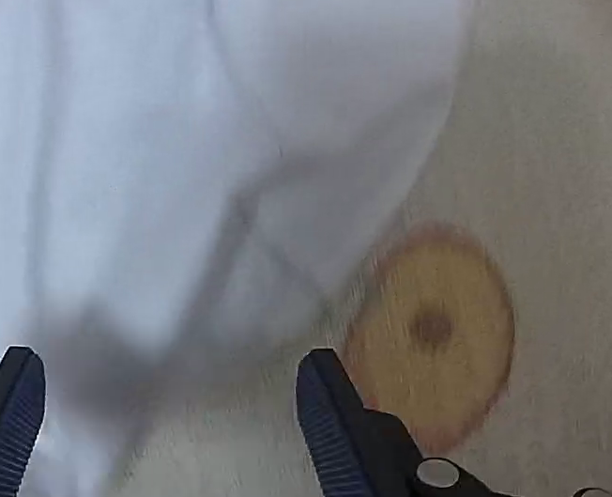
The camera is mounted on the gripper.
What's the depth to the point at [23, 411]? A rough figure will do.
approximately 9 centimetres
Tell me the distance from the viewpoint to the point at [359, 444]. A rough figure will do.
approximately 9 centimetres
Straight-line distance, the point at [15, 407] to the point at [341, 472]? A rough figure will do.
approximately 5 centimetres
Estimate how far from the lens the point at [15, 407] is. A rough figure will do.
approximately 8 centimetres
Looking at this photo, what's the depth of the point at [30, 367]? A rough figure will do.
approximately 9 centimetres
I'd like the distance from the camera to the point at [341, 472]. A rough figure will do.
approximately 9 centimetres
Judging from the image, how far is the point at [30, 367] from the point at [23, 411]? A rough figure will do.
approximately 1 centimetre
